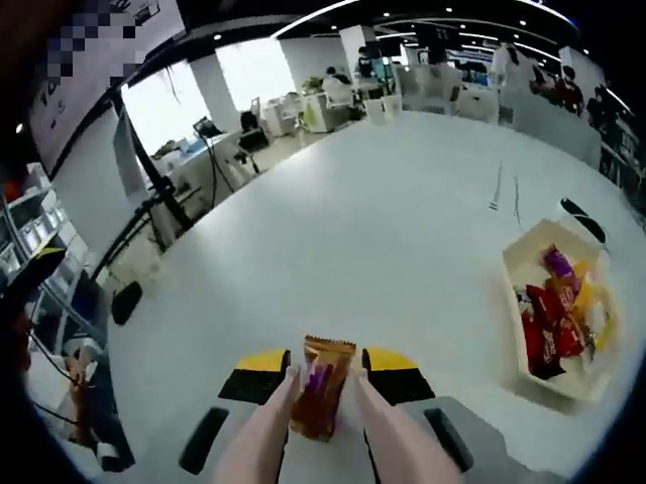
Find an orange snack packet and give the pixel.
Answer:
(323,389)

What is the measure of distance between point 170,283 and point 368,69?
14.746ft

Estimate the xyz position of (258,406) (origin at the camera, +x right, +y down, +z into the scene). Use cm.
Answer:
(-2.2, 5.0, 5.2)

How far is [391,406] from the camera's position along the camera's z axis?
5.5 cm

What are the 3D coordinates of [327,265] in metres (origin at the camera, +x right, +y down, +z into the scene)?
(0.001, 0.017, 0.236)

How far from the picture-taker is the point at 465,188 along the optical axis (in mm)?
275

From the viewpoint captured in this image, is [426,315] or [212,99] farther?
[212,99]

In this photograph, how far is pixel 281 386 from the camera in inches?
2.58

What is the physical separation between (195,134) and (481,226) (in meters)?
4.680

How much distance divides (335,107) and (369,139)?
2996 mm

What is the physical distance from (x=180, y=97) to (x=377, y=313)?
4.820 meters

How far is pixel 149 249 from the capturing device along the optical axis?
10.69 inches

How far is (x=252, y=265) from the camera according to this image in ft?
0.874

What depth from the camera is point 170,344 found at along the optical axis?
0.203 metres

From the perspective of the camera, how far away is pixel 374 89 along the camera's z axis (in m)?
2.840

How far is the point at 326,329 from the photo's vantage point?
0.602 ft

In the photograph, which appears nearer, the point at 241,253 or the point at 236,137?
the point at 241,253

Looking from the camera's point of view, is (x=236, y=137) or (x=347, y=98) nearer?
(x=236, y=137)

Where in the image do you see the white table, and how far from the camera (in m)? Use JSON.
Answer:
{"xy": [383, 232], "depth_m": 0.251}
